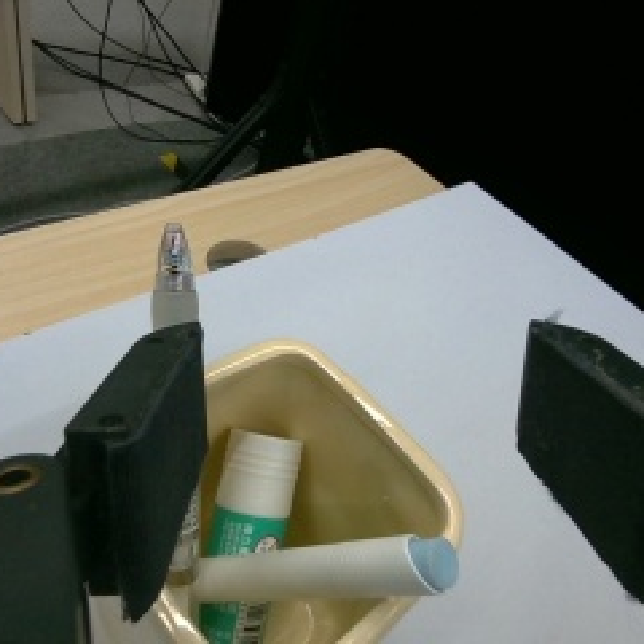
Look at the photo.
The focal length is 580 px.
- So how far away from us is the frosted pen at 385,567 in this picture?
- About 4.9in
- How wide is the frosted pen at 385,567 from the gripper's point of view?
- About 0.5in
